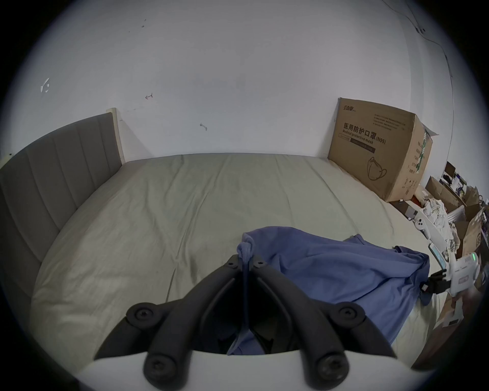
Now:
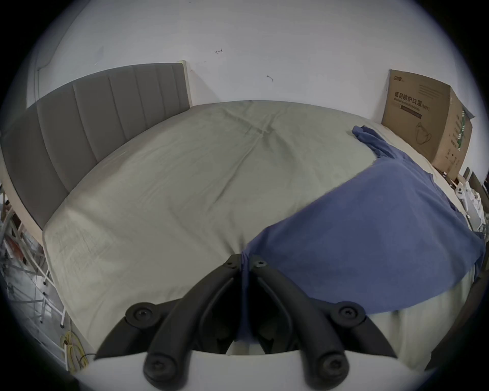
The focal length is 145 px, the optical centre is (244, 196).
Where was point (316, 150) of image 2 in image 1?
hidden
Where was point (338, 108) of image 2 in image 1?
[280, 151]
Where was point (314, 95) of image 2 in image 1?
[253, 141]
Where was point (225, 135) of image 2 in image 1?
[138, 266]
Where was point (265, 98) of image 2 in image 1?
[199, 150]
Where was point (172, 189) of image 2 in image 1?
hidden
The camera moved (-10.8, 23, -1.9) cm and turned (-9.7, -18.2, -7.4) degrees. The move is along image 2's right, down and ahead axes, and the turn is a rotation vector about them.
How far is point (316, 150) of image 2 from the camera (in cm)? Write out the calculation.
Match in image 1: hidden, so can't triangulate
Depth ≈ 26.1 cm
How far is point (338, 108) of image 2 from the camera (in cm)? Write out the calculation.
Match in image 1: (280, 151)
Lens distortion: too large to triangulate
Depth ≈ 77.3 cm
